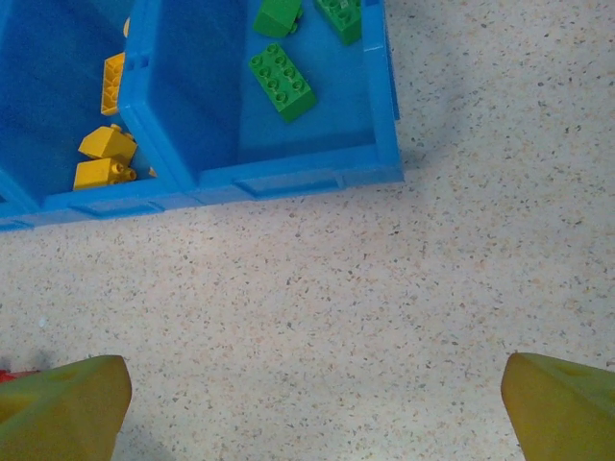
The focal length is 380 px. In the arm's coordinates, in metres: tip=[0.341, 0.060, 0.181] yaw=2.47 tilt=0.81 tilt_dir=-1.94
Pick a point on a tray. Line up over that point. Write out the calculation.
Tray: pixel (289, 177)
Where the gripper would land: (393, 359)
Error right in the image ≈ -0.052 m
Error up in the image ≈ 0.116 m
Image right, in the arm's axes = (cos(yaw), sin(yaw)) = (cos(2.47), sin(2.47)) = (-0.783, 0.622)
Image up, in the arm's axes = (-sin(yaw), cos(yaw)) = (-0.622, -0.783)
Move = error right * image right + error up * image up = -0.052 * (-0.783, 0.622) + 0.116 * (-0.622, -0.783) = (-0.031, -0.123) m
New position = tip + move = (0.341, 0.060) + (-0.031, -0.123) = (0.310, -0.063) m
Distance to move = sqrt((-0.031)^2 + (-0.123)^2) = 0.127 m
Lined up before moving (within 0.02 m)? 0.127 >= 0.02, so no
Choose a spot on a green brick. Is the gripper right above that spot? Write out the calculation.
Green brick: pixel (281, 84)
Where the gripper would land: (393, 359)
Error right in the image ≈ -0.070 m
Error up in the image ≈ 0.214 m
Image right, in the arm's axes = (cos(yaw), sin(yaw)) = (cos(2.47), sin(2.47)) = (-0.783, 0.622)
Image up, in the arm's axes = (-sin(yaw), cos(yaw)) = (-0.622, -0.783)
Move = error right * image right + error up * image up = -0.070 * (-0.783, 0.622) + 0.214 * (-0.622, -0.783) = (-0.078, -0.211) m
New position = tip + move = (0.341, 0.060) + (-0.078, -0.211) = (0.263, -0.151) m
Distance to move = sqrt((-0.078)^2 + (-0.211)^2) = 0.225 m
Lined up (within 0.02 m)? 0.225 >= 0.02, so no
